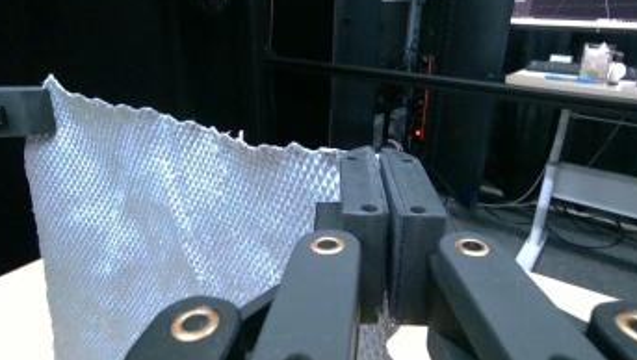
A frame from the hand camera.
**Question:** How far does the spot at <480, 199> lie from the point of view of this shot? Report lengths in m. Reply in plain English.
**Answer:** In camera coordinates, the spot at <480, 199> has a depth of 1.982m.

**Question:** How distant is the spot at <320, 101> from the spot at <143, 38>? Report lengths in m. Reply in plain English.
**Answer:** The spot at <143, 38> and the spot at <320, 101> sit about 0.708m from each other.

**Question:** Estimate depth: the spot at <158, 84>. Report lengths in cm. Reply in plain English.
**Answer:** From the lens, the spot at <158, 84> is about 136.0cm away.

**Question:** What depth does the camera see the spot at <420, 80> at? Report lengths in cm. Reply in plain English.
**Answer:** Seen from the camera, the spot at <420, 80> lies at a depth of 113.0cm.

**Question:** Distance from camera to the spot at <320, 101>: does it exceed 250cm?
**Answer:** No

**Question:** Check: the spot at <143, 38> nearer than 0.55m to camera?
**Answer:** No

